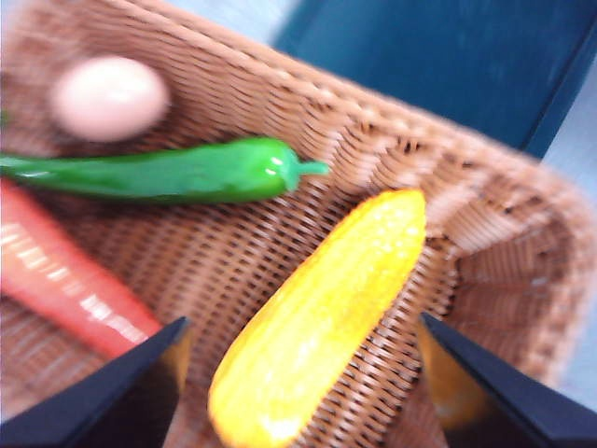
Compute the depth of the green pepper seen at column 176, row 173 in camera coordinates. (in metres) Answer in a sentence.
It's roughly 0.222 m from the lens.
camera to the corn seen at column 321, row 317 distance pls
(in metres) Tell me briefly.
Close to 0.184 m.
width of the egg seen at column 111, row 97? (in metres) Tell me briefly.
Looks like 0.044 m.
